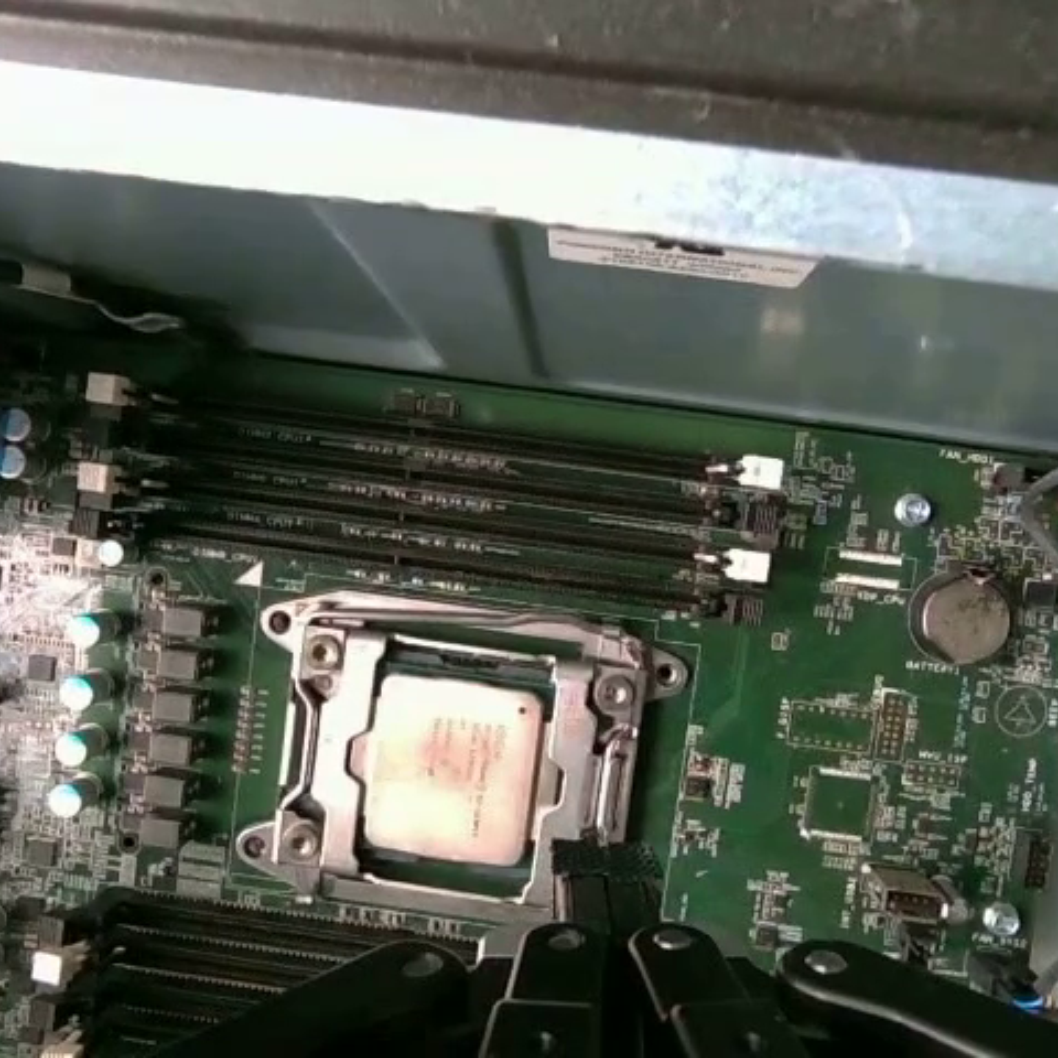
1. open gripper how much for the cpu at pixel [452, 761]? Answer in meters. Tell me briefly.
Side to side, the width of the cpu at pixel [452, 761] is about 0.04 m.
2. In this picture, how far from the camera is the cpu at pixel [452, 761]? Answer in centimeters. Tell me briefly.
The cpu at pixel [452, 761] appears at a camera distance of 20 cm.
